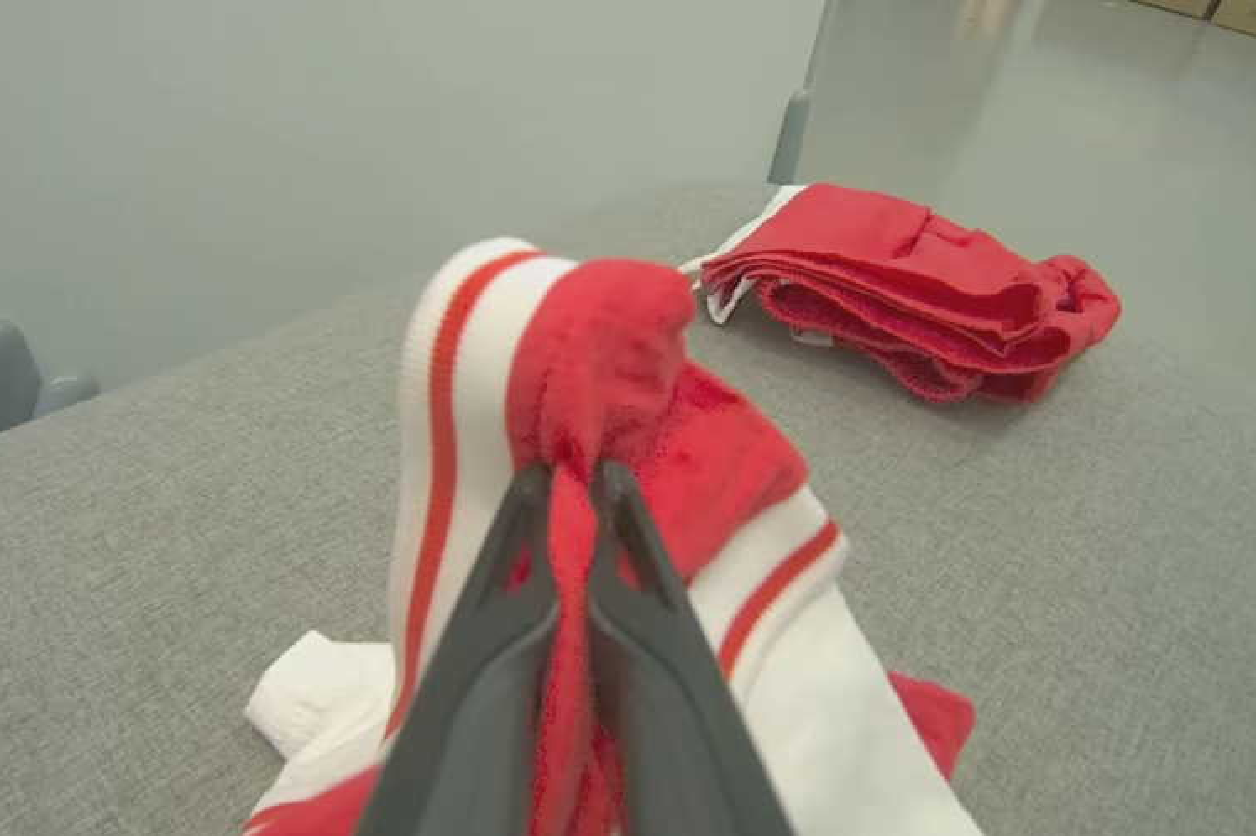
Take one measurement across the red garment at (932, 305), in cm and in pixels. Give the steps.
Physical size ≈ 12.9 cm
Endpoints: (741, 240), (1077, 354)
Apparent size = √((1077 − 741)² + (354 − 240)²) = 355 px
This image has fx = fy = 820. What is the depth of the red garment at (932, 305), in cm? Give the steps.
Distance = focal length × physical size / apparent size = 820 × 12.9 / 355 = 29.8 cm
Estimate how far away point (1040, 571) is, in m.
0.260
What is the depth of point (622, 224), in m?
0.431
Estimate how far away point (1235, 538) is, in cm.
28.2
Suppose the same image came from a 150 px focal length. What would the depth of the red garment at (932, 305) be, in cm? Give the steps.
Distance = focal length × physical size / apparent size = 150 × 12.9 / 355 = 5.5 cm
